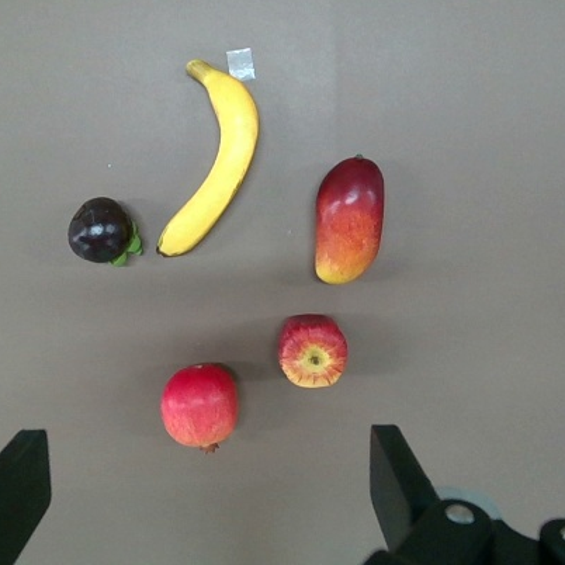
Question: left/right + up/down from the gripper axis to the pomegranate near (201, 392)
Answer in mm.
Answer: 34 millimeters to the left, then 120 millimeters down

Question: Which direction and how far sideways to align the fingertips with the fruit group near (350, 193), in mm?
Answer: 102 millimeters to the right

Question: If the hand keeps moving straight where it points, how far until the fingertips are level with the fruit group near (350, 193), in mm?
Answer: 334 millimeters

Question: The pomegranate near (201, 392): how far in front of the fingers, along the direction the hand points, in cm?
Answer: 34.5 centimeters

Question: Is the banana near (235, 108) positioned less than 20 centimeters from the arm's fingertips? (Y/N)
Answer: N

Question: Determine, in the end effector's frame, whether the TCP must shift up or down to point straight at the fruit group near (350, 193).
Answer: up

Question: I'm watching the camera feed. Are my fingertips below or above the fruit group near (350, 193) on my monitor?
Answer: below

